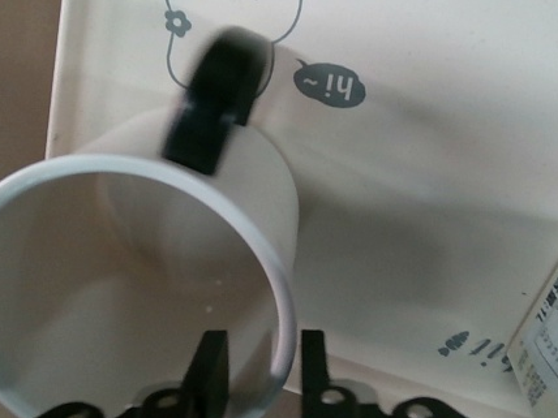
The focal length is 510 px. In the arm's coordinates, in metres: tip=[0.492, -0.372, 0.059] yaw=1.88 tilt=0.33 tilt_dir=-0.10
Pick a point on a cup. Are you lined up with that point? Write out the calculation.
Cup: pixel (93, 264)
Spot straight below the gripper: (264, 360)
Error right in the image ≈ -0.077 m
Error up in the image ≈ 0.008 m
Image right, in the arm's axes = (cos(yaw), sin(yaw)) = (cos(1.88), sin(1.88)) = (-0.304, 0.953)
Image up, in the arm's axes = (-sin(yaw), cos(yaw)) = (-0.953, -0.304)
Move = error right · image right + error up · image up = -0.077 · (-0.304, 0.953) + 0.008 · (-0.953, -0.304) = (0.016, -0.076) m
Target = tip + move = (0.492, -0.372) + (0.016, -0.076) = (0.508, -0.448) m
Length of the move = √(0.016² + (-0.076)²) = 0.078 m
Lined up (within 0.02 m)? 0.078 ≥ 0.02, so no
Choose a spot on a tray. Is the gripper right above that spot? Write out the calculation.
Tray: pixel (488, 85)
Spot straight below the gripper: (264, 360)
Error right in the image ≈ 0.076 m
Error up in the image ≈ 0.077 m
Image right, in the arm's axes = (cos(yaw), sin(yaw)) = (cos(1.88), sin(1.88)) = (-0.304, 0.953)
Image up, in the arm's axes = (-sin(yaw), cos(yaw)) = (-0.953, -0.304)
Move = error right · image right + error up · image up = 0.076 · (-0.304, 0.953) + 0.077 · (-0.953, -0.304) = (-0.096, 0.049) m
Target = tip + move = (0.492, -0.372) + (-0.096, 0.049) = (0.396, -0.323) m
Length of the move = √((-0.096)² + 0.049²) = 0.108 m
Lined up (within 0.02 m)? 0.108 ≥ 0.02, so no
